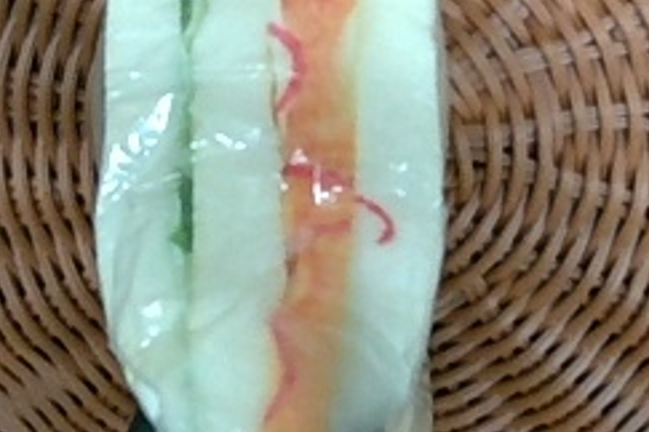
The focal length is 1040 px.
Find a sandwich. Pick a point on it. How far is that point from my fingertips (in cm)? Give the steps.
Where the fingertips would meet: pixel (272, 409), depth: about 16.3 cm
Sandwich: pixel (276, 225), depth: about 12.7 cm
Ahead = object depth - fingertip depth = 12.7 - 16.3 = -3.6 cm
Right of the fingertips: about 0.3 cm
Down from the fingertips: about -3.4 cm
Total distance = sqrt(ahead^2 + right^2 + down^2) = sqrt((-3.6)^2 + 0.3^2 + (-3.4)^2) = 5.0 cm
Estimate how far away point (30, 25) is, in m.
0.217
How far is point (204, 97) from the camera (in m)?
0.134
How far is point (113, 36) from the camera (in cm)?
14.4
